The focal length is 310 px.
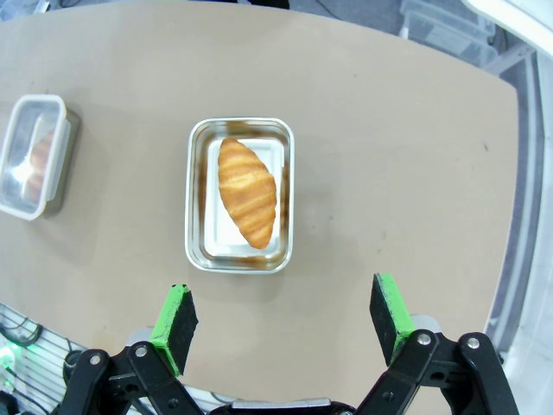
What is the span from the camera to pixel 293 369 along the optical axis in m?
0.415

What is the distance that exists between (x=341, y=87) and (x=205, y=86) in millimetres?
196

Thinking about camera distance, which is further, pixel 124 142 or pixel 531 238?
pixel 531 238

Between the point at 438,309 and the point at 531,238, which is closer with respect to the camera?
the point at 438,309

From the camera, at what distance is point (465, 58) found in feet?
4.463

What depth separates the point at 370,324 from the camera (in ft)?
1.359

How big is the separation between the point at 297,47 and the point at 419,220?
307 mm

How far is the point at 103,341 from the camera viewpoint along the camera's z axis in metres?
0.418

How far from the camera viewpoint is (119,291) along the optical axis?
41.9 centimetres

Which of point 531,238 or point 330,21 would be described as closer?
point 330,21

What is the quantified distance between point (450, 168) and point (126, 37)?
55.5 centimetres

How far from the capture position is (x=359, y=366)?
0.414 metres

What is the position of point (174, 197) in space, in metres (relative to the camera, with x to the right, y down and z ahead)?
(-0.141, -0.023, 0.419)

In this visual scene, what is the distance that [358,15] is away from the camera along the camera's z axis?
53.91 inches

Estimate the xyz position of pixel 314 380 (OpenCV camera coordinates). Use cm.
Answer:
(5.4, 24.4, 41.4)

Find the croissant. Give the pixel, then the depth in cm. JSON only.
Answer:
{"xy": [247, 191], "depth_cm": 36.6}

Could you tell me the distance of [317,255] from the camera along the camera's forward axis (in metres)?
0.416

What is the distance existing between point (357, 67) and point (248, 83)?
0.530 ft
